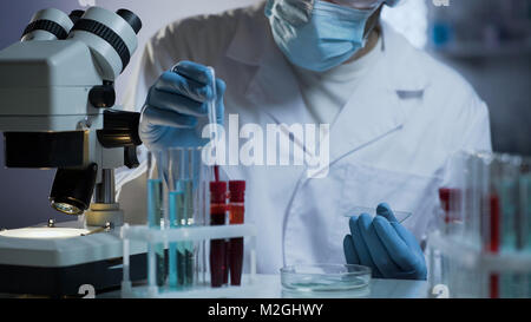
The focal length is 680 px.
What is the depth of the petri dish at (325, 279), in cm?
97.1
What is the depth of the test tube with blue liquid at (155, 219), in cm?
92.3
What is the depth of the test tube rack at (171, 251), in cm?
90.8
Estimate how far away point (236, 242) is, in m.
0.944
